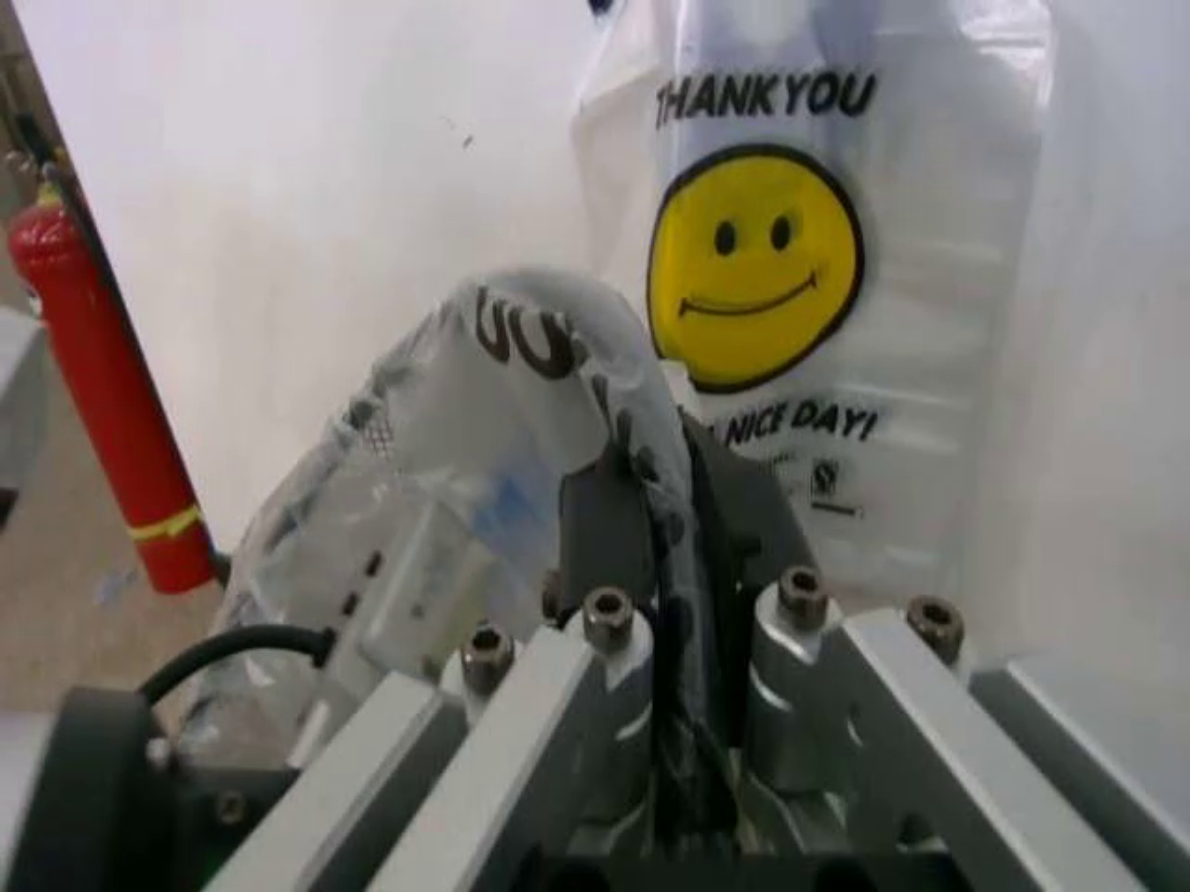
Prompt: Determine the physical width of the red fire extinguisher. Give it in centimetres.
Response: 10.3

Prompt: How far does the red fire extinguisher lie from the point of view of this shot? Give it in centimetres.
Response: 75.5

